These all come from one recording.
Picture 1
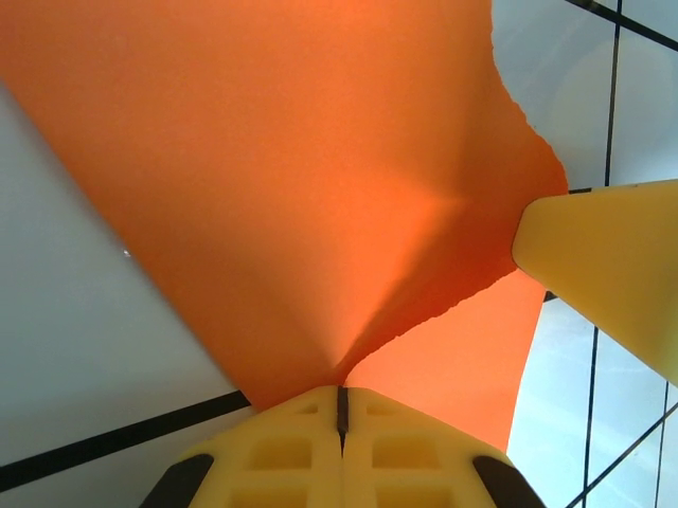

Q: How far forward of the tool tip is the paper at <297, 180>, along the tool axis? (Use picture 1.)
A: 1.3 centimetres
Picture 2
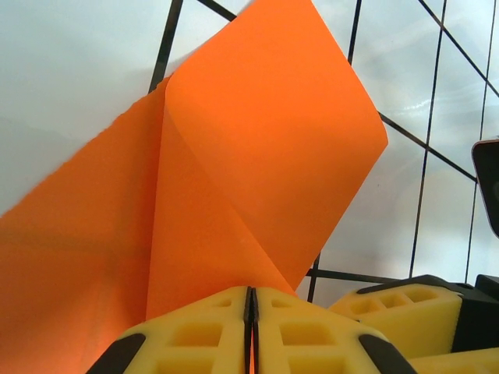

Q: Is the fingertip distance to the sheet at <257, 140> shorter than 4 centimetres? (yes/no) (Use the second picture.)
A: no
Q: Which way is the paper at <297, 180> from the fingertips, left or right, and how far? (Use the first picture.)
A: 0.9 centimetres left
